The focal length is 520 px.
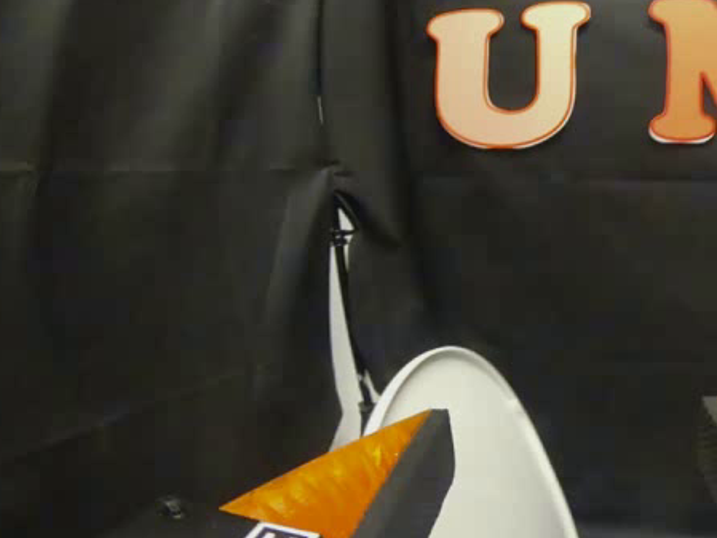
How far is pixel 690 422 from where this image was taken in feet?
3.137

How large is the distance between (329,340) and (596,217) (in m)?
0.731

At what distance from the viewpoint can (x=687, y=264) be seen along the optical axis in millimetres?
880

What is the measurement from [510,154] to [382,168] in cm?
33.9

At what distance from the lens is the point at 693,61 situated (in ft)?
2.586

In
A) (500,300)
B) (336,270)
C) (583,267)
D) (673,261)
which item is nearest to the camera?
(673,261)

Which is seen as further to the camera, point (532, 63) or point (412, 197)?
point (412, 197)

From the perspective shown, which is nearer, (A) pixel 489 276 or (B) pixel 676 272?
(B) pixel 676 272

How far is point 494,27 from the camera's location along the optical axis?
1.012m

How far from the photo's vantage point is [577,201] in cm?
98.2

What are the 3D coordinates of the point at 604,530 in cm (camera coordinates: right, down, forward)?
(58.2, 87.5, 119.1)

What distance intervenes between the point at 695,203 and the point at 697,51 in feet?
1.193

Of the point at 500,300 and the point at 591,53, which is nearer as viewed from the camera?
the point at 591,53

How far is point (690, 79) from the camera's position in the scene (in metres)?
0.799

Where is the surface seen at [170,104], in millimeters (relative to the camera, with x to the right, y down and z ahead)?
(-379, -317, 898)

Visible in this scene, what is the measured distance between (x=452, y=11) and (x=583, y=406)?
1100 millimetres

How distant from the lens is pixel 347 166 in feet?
4.184

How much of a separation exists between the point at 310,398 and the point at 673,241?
925mm

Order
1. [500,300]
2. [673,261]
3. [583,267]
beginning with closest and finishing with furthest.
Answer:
[673,261] → [583,267] → [500,300]

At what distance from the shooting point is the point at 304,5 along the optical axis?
115.5 centimetres

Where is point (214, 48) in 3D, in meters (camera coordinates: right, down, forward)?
(-0.335, -0.477, 0.965)

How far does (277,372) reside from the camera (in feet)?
3.775

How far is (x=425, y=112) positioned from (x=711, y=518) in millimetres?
1397
